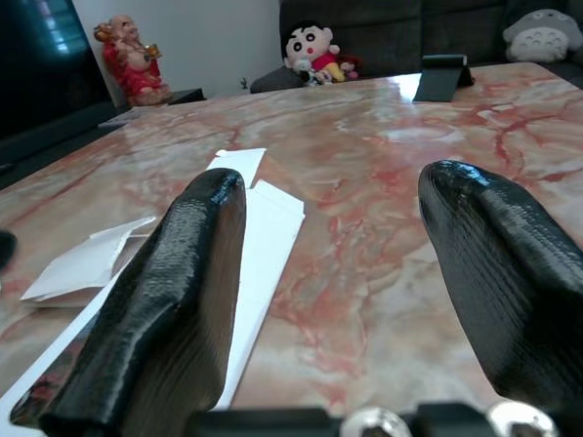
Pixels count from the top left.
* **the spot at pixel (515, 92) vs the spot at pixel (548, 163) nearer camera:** The spot at pixel (548, 163).
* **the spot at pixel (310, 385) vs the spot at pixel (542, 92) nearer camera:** The spot at pixel (310, 385).
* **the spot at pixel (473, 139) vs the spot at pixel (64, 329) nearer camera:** The spot at pixel (64, 329).
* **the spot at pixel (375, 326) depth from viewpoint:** 240mm.
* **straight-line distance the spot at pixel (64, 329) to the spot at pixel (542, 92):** 661mm.
